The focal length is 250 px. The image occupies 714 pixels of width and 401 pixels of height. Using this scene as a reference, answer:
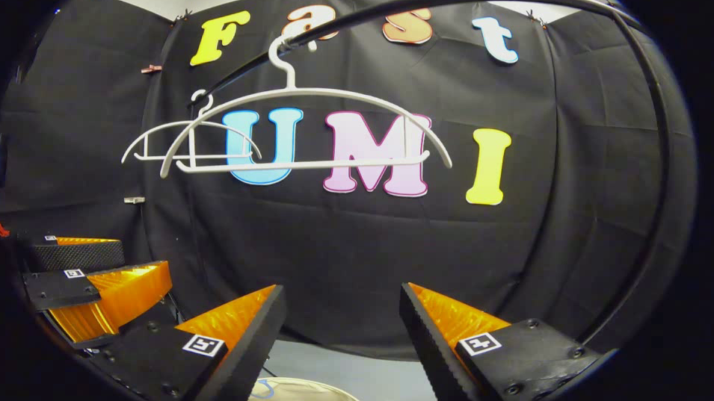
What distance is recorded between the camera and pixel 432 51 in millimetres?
653

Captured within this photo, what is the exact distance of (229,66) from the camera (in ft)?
2.20

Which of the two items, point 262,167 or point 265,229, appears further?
point 265,229

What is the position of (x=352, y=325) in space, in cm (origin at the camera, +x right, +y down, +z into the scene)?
(-0.9, 59.4, 86.6)

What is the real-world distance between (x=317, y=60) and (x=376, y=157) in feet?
1.44

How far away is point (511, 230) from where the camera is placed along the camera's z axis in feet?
2.44

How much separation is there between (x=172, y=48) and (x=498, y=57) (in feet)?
4.75

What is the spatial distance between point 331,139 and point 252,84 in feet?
1.28

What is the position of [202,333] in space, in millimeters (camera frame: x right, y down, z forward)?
(-68, 72, 75)

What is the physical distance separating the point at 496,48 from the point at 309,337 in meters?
1.58

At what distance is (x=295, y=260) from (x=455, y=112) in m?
0.78

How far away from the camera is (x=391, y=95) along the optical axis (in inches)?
27.18

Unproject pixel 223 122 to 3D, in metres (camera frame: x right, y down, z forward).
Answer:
(-0.462, -0.300, 0.695)

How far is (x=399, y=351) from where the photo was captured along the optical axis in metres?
0.92

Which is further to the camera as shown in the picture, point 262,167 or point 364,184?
point 364,184

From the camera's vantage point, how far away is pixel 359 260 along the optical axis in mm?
779

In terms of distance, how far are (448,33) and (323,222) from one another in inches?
35.92

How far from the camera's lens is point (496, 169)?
27.63 inches

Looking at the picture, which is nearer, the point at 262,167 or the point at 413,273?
the point at 262,167

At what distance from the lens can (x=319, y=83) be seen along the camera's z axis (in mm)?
694

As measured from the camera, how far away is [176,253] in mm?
803
